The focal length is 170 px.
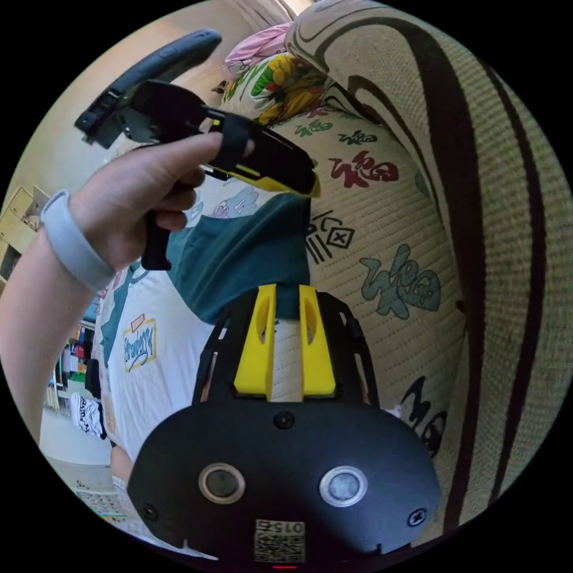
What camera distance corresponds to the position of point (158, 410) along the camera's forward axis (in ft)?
0.605

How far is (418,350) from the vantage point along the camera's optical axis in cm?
11.5

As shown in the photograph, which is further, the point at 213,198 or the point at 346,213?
the point at 213,198

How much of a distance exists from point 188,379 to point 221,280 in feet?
0.457

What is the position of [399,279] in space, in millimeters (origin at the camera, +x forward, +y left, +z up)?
(142, -108, 12)

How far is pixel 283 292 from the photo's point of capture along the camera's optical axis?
0.552 feet

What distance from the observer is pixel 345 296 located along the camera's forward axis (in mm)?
155

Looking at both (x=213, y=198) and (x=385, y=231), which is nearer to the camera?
(x=385, y=231)

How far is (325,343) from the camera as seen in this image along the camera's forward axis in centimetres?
7.6

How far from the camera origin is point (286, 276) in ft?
0.566

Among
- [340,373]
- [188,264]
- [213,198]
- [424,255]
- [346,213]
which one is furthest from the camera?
[213,198]

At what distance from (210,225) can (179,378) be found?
0.770 ft

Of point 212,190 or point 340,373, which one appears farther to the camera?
point 212,190

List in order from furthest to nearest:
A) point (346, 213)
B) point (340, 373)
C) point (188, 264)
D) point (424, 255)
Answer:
point (188, 264) > point (346, 213) > point (424, 255) > point (340, 373)

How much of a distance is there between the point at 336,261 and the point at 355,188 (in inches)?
4.66

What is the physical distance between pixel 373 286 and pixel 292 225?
11.1 centimetres

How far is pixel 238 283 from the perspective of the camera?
190 mm

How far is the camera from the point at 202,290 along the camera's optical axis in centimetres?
20.9

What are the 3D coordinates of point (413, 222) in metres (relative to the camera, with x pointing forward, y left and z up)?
(0.153, -0.146, 0.080)

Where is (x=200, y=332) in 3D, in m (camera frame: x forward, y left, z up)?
(0.196, 0.111, -0.052)

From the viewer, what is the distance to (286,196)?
185 mm

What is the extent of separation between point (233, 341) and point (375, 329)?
120 mm
